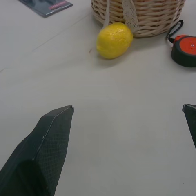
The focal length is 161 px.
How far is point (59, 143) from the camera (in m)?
0.076
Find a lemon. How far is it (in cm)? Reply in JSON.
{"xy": [114, 39], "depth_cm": 25.6}
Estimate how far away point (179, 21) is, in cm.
32.9
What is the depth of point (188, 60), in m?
0.261
